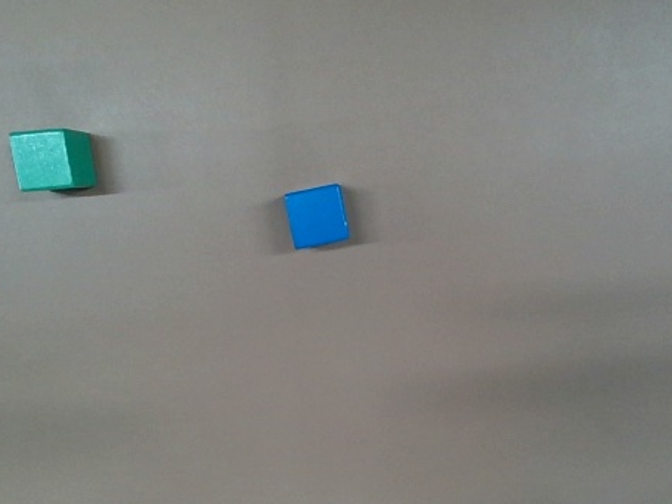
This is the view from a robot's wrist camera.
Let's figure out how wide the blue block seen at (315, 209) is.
Maybe 4.8 cm.
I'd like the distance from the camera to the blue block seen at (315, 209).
Depth: 48.9 cm.
